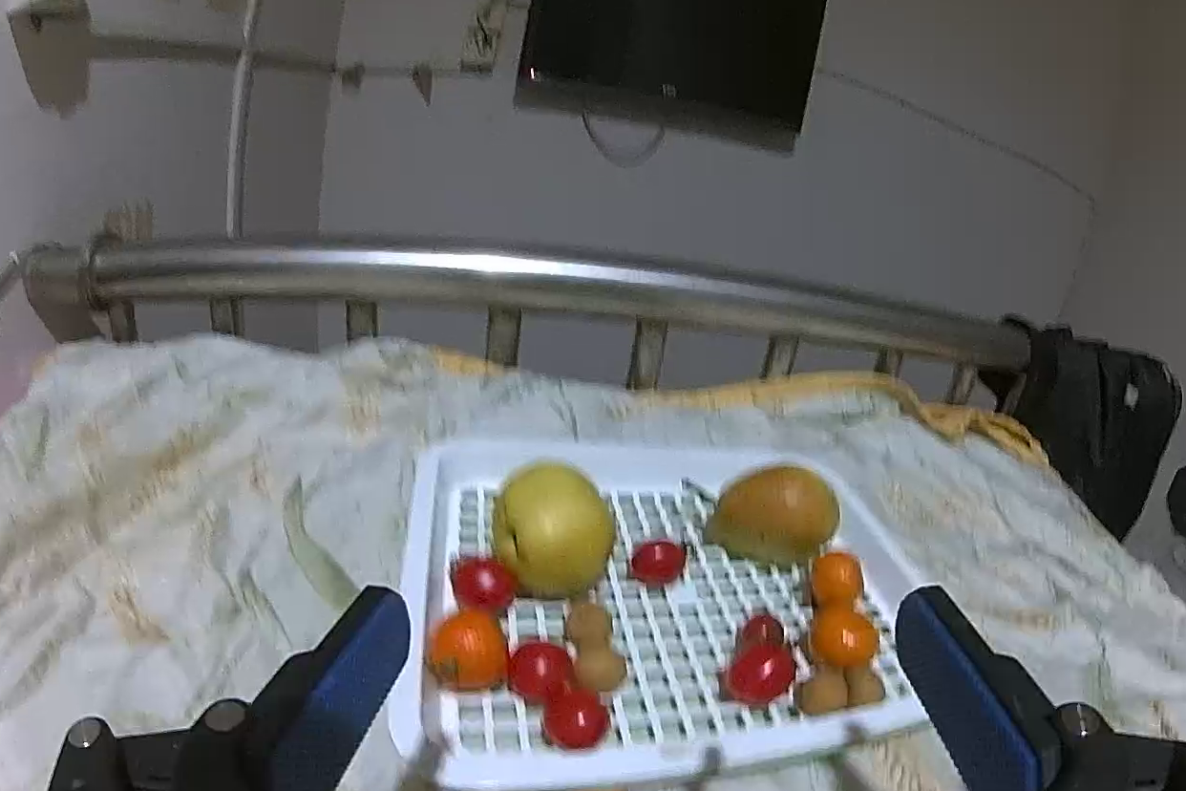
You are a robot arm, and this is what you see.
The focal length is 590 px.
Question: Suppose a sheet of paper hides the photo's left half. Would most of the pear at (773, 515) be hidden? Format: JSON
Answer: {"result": "no"}

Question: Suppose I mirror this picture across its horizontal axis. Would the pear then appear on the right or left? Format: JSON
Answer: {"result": "right"}

